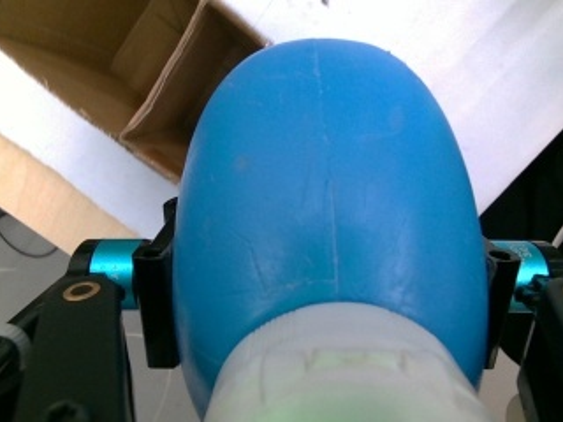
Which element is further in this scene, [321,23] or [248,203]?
[321,23]

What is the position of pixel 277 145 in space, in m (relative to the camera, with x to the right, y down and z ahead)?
(-0.001, -0.013, 0.074)

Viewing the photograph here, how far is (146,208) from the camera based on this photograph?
411 millimetres

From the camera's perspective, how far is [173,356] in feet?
0.287

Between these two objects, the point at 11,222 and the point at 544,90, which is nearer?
the point at 544,90

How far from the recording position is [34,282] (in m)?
1.218

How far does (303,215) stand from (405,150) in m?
0.025

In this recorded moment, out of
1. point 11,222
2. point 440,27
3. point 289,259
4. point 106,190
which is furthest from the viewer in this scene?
point 11,222

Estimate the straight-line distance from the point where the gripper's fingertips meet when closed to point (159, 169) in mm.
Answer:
144

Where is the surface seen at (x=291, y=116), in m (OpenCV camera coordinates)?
(0.002, -0.019, 0.076)

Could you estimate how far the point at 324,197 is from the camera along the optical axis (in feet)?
0.229

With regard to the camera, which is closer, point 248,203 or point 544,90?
point 248,203

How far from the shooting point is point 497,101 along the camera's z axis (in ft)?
1.218

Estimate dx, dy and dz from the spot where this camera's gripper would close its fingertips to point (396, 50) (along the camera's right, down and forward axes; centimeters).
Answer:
(10.1, -15.9, 24.9)

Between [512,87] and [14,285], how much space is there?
4.708ft

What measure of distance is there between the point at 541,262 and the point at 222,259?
74mm

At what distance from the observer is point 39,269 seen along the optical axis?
120.8 cm

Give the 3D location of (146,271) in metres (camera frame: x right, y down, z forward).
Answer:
(-0.029, 0.013, 0.082)

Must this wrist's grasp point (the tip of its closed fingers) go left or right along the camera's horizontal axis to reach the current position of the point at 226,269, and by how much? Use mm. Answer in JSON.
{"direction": "left", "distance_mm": 18}

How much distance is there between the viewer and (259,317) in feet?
0.212

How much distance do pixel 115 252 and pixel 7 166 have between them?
424 mm

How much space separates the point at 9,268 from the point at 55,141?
41.79 inches

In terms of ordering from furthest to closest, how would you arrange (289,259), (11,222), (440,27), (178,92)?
(11,222) > (440,27) > (178,92) > (289,259)

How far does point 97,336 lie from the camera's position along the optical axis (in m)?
0.060

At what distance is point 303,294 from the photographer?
2.56 inches

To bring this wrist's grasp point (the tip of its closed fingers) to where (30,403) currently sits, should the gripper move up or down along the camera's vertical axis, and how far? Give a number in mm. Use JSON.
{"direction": "down", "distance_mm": 19}

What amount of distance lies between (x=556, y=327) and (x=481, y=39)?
37.1cm
